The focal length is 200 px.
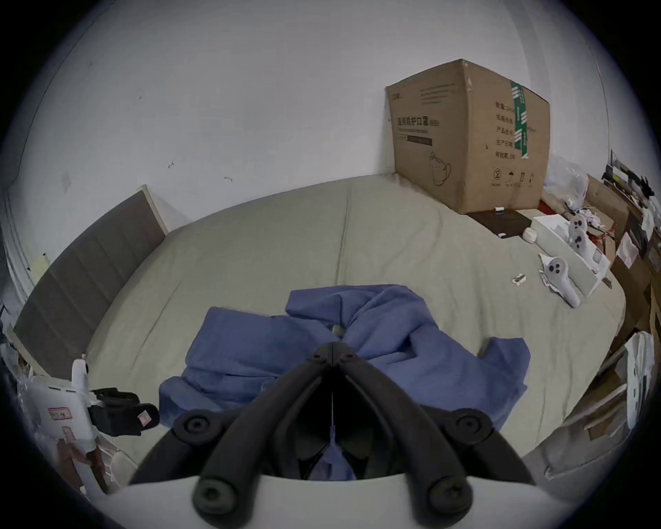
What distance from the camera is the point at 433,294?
12.66 inches

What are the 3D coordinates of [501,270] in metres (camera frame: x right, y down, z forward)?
(0.376, 0.013, 0.323)

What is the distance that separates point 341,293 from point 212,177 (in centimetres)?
105.4

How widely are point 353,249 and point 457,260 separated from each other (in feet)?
0.809

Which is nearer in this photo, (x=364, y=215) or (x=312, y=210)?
(x=364, y=215)

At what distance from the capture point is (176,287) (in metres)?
0.484

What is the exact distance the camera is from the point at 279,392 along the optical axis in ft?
0.207

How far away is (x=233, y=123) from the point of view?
754 millimetres

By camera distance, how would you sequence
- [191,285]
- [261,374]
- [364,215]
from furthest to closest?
[364,215] > [191,285] > [261,374]

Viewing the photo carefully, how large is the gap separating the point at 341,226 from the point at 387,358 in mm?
420

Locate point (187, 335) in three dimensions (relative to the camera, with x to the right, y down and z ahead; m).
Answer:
(-0.312, 0.153, 0.334)

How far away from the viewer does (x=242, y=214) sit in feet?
2.794

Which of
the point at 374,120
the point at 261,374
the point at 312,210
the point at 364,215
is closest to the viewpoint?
the point at 261,374

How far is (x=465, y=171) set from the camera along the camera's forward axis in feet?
1.509

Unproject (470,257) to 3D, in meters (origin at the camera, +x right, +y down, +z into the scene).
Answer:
(0.322, -0.018, 0.377)

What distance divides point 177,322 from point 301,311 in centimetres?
32.9

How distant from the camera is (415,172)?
30.98 inches

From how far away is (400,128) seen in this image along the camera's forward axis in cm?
77.1

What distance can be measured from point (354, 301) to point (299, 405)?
260 mm

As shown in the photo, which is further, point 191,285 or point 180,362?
point 191,285

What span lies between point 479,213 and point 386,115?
71.8 centimetres

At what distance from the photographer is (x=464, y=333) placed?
0.817 ft
